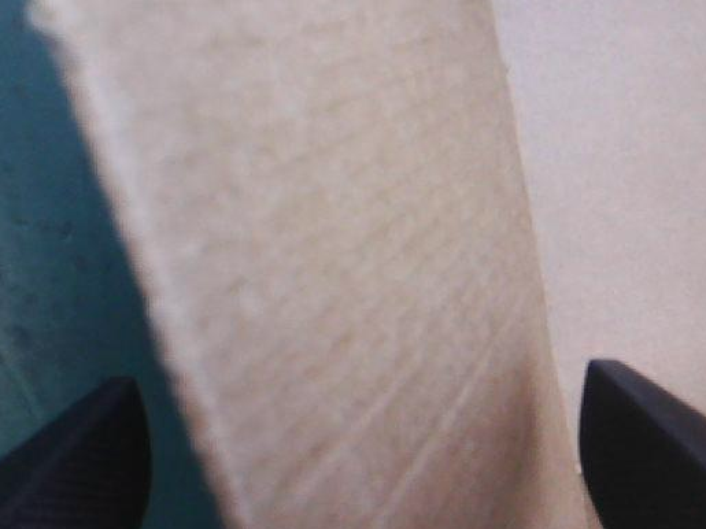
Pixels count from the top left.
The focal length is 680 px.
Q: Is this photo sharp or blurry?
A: It is blurry, with soft edges and little fine detail.
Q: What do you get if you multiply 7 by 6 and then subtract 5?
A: You get 37, because 7 times 6 is 42 and 42 minus 5 is 37.
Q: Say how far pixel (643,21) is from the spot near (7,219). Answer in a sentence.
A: Taking depth into account, pixel (643,21) and the spot near (7,219) are 158 mm apart.
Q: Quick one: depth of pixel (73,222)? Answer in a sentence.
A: Looking through the camera, pixel (73,222) is about 158 mm away.
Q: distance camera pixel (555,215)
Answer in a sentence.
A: From the lens, pixel (555,215) is about 175 mm away.
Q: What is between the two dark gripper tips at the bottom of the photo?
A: A pale beige, faintly ridged surface
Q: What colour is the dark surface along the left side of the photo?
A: Dark teal or blue-green
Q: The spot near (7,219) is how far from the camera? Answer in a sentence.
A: The depth at the spot near (7,219) is 157 mm.
